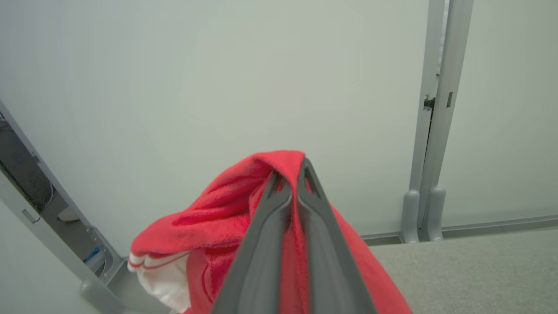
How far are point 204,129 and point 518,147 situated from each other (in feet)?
2.479

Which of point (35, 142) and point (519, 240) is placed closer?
point (519, 240)

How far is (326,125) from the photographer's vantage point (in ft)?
1.704

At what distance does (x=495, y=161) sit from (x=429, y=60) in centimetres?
32.7

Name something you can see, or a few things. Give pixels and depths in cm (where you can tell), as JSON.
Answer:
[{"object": "grey metal post", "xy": [434, 133], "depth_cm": 52.0}, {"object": "red garment", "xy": [220, 211]}]

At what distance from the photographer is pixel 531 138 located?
50.3 cm

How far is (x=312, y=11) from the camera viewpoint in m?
0.414

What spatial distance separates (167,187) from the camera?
62.3cm

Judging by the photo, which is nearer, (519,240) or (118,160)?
(519,240)

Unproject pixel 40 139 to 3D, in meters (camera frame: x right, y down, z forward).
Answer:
(-0.597, -0.044, 0.564)

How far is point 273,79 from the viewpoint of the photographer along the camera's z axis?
477 mm

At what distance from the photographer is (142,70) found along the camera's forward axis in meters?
0.478

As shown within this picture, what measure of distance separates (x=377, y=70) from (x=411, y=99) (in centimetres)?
10.2

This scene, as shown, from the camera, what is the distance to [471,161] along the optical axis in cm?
54.5

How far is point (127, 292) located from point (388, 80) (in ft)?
3.276

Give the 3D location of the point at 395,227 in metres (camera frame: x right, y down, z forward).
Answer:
(0.342, 0.208, 0.664)

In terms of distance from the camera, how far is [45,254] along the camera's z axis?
46.0cm

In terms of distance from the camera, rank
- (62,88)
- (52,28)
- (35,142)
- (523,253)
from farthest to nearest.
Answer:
(35,142)
(62,88)
(52,28)
(523,253)
